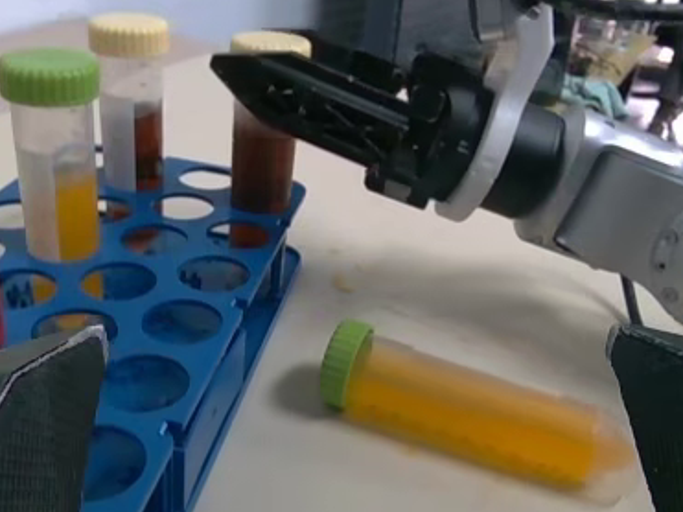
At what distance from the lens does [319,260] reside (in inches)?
15.23

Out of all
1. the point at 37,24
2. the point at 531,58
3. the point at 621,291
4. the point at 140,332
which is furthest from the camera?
the point at 37,24

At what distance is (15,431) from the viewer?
71 millimetres

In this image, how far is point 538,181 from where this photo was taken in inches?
11.88

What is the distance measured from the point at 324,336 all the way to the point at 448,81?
120 millimetres

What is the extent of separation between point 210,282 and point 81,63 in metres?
0.095

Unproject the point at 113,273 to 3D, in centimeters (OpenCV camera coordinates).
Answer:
(-8.9, 0.7, 27.8)

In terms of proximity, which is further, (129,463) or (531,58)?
(531,58)

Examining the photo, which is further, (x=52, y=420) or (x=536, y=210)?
(x=536, y=210)

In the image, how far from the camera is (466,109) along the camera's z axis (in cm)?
28.3

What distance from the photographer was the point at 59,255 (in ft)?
0.890

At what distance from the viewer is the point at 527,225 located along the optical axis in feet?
1.045

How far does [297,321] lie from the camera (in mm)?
334

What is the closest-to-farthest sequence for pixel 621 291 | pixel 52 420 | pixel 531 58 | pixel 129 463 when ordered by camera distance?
pixel 52 420 → pixel 129 463 → pixel 531 58 → pixel 621 291

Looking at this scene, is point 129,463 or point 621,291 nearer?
point 129,463

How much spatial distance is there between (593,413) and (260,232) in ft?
0.498

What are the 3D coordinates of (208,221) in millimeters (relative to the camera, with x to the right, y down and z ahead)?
(-58, -15, 315)

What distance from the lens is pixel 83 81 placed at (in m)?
0.243

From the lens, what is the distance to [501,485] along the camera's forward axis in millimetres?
259

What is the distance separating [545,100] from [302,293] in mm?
140

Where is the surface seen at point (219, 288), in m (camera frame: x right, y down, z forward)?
(-0.048, 0.013, 0.286)

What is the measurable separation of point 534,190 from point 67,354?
0.249 m

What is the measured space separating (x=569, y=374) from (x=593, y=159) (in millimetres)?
92
